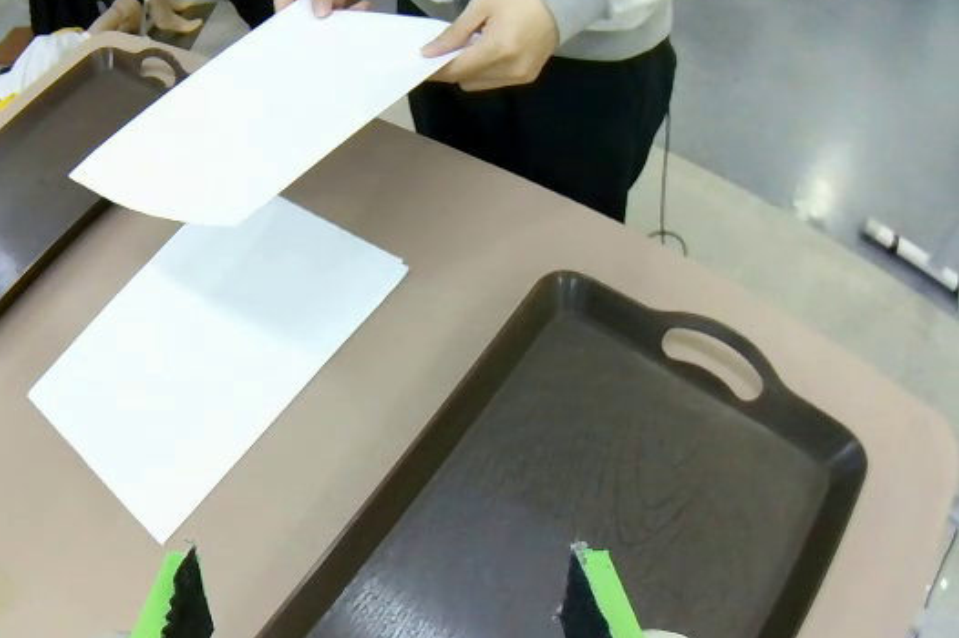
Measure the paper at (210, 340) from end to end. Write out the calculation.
Actual size ≈ 29.5 cm
Opposite edges: (93, 470), (321, 218)
Apparent size = √((321 - 93)² + (470 - 218)²) = 340 px
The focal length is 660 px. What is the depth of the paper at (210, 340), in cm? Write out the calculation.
Depth = focal length · actual size / apparent size = 660 · 29.5 / 340 = 57.3 cm
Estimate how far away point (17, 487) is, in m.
0.503
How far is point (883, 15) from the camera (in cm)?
196.0
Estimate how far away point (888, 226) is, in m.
1.482
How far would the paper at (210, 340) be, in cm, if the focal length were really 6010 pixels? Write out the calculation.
Depth = focal length · actual size / apparent size = 6010 · 29.5 / 340 = 521.5 cm
